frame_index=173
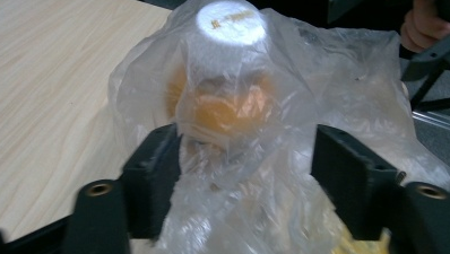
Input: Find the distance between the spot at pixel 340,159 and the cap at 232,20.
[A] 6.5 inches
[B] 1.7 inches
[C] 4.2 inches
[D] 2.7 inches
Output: [D] 2.7 inches
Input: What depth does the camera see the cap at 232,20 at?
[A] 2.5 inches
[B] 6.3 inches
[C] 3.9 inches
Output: [C] 3.9 inches
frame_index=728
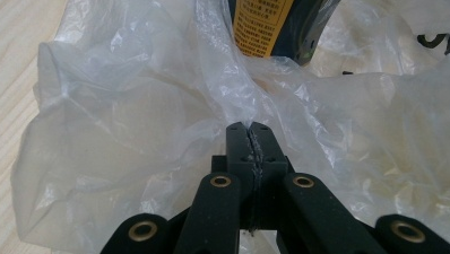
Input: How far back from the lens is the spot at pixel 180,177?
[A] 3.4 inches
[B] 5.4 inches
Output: [B] 5.4 inches
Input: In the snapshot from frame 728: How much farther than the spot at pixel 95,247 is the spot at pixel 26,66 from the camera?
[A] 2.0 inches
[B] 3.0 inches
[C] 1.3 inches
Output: [A] 2.0 inches
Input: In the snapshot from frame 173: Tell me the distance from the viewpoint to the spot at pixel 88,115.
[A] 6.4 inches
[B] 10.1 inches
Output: [B] 10.1 inches
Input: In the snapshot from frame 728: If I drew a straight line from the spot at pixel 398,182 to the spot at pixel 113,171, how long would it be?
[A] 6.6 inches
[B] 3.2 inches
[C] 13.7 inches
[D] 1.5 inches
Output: [A] 6.6 inches
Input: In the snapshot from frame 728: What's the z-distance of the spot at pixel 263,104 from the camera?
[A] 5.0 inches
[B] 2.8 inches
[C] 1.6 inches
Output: [A] 5.0 inches
